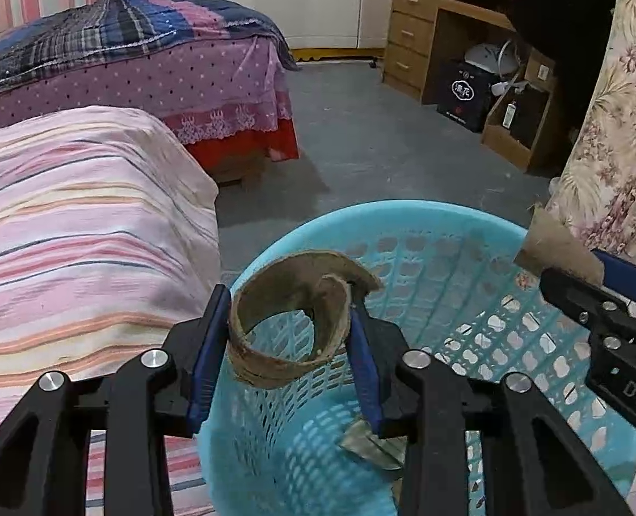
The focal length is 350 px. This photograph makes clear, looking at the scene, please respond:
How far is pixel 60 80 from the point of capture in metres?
0.547

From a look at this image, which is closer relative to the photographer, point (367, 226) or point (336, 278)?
point (336, 278)

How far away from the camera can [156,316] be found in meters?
0.171

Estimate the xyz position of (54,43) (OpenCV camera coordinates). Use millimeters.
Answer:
(-651, -513, 559)

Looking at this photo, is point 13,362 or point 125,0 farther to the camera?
point 125,0

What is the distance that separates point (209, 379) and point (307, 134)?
1.391m

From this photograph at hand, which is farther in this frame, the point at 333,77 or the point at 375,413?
the point at 333,77

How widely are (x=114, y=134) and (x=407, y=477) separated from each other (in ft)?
1.138

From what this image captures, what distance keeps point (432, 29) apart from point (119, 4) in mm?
1542

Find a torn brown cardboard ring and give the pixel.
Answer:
(283, 330)

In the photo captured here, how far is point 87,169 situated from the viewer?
9.23 inches

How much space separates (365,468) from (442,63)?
6.203ft

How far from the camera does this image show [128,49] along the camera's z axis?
59.5cm

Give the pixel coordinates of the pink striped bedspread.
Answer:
[55, 245]

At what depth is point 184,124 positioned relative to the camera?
0.770 meters

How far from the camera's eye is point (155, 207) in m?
0.251

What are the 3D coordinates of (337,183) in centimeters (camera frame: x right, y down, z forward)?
(6.7, -24.4, 113.2)

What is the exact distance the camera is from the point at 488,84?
139.7 centimetres

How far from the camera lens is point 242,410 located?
0.153 m
